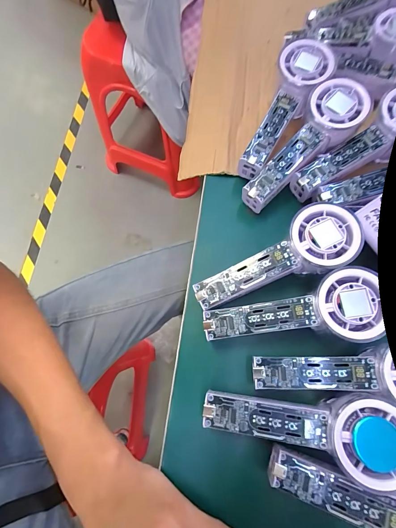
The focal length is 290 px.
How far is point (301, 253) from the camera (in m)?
0.240
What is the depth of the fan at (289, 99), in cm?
29.8
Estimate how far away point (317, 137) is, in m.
0.273
